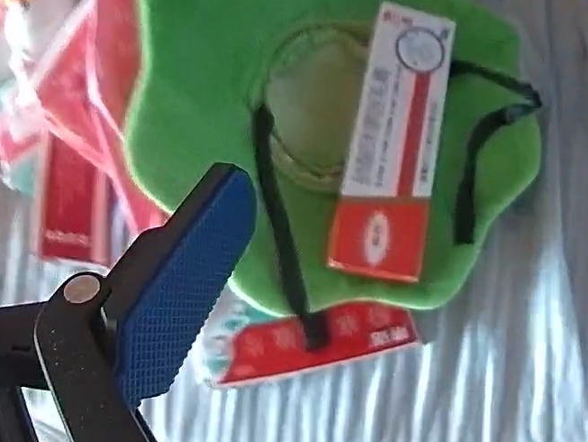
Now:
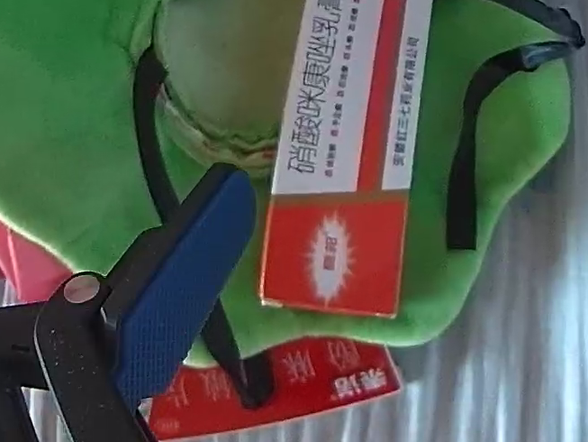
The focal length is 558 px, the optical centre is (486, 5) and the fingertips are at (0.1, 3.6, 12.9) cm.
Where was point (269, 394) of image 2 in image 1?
[324, 343]
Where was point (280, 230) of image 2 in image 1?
[346, 218]
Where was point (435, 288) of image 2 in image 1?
[445, 270]
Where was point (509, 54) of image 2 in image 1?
[497, 113]
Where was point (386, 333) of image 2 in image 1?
[410, 299]
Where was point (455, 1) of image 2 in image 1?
[463, 80]
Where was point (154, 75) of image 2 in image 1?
[266, 120]
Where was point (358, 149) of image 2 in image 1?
[397, 170]
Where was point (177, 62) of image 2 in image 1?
[280, 112]
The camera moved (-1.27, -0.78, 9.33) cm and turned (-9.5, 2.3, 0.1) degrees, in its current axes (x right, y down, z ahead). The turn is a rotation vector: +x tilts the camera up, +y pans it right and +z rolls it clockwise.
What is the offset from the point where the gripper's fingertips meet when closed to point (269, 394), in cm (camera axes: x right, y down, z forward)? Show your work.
In image 1: (324, 343)
Lens distortion: too large to triangulate
Estimated depth ≈ 13.7 cm
Right of the camera ≈ -7.0 cm
Down from the camera ≈ 12.5 cm
From the fingertips = (right, down, depth) - fingertips = (-7.0, 12.5, 13.7) - (0.1, 3.6, 12.9) = (-7.1, 8.9, 0.8) cm
If I closed now, would that point be between the fingertips? no
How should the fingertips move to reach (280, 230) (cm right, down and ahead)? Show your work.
In image 1: (346, 218)
Lens distortion: large, but it mostly cancels out here
Without the rotation = (346, 218) rotated by (9.5, -2.3, -0.1) degrees = (329, 119)
Parallax in y = 119 - 230 = -111 px
Pixels from centre = 119 - 5 = 114 px
Depth = (focal length · move down - pixels from centre · move ahead) / parallax = (558 · (-0.78) - 114 · 9.33) / (-111) = (-435.24 - 1063.62) / (-111) = -1498.86 / (-111) = 13.5 cm
Right of the camera ≈ -5.6 cm
Down from the camera ≈ 6.1 cm
From the fingertips = (right, down, depth) - fingertips = (-5.6, 6.1, 13.5) - (0.1, 3.6, 12.9) = (-5.7, 2.5, 0.6) cm
If I closed now, would that point be between the fingertips? no
